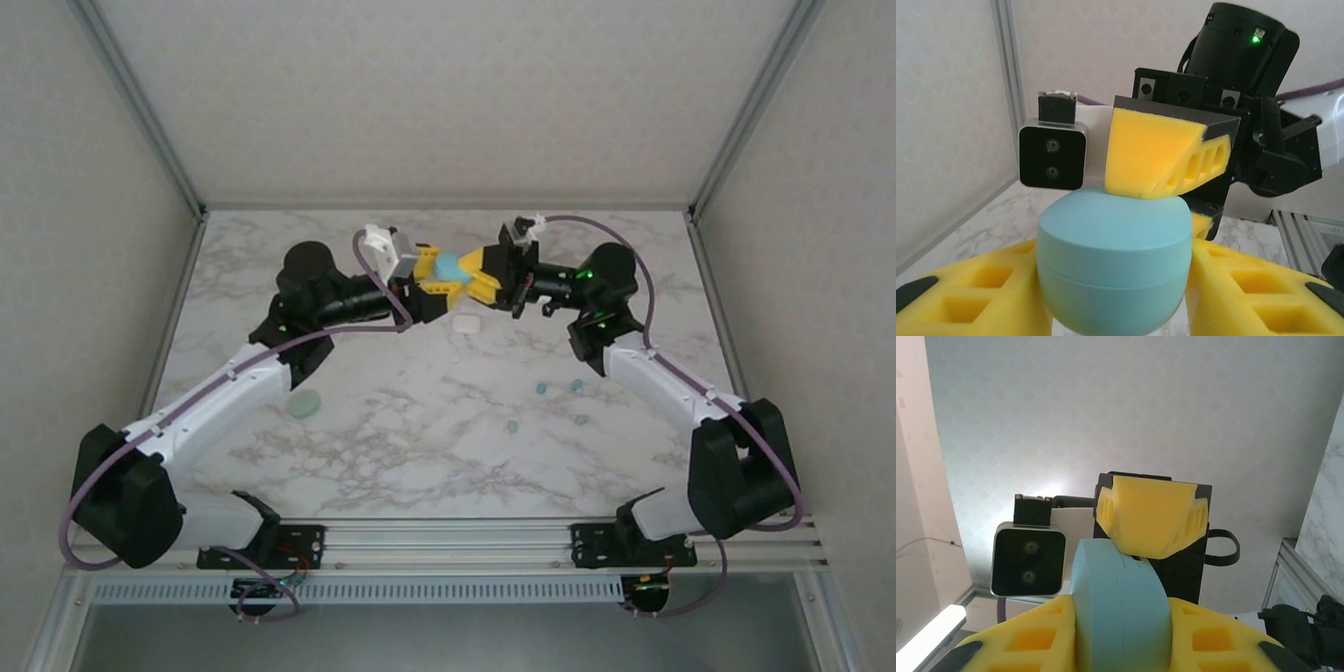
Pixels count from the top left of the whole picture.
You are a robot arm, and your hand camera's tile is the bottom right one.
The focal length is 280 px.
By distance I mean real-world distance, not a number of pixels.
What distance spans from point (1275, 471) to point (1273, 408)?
0.15 metres

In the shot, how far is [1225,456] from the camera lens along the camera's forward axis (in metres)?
0.67

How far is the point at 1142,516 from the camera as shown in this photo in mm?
99

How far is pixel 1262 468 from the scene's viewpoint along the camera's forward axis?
26.27 inches

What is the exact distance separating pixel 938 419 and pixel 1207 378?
0.68 meters

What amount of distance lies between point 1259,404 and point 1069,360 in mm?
447

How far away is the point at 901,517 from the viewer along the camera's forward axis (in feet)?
5.65

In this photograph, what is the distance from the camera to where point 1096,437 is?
68.4 cm

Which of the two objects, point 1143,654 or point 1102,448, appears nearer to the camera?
point 1143,654

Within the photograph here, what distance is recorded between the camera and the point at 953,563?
6.461 ft

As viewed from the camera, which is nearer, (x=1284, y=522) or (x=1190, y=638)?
(x=1190, y=638)

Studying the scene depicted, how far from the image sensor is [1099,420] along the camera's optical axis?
0.67 meters

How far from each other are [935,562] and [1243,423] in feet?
7.19

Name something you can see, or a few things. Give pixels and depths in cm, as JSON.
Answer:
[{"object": "case", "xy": [1118, 605], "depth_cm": 7.6}]

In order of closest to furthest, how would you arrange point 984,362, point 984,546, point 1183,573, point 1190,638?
point 1190,638 < point 1183,573 < point 984,362 < point 984,546

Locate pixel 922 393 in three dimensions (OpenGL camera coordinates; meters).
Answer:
(-1.124, 0.643, -1.555)

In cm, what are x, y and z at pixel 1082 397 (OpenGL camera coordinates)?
(-8.9, 25.8, -65.6)

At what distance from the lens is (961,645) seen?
0.06 metres
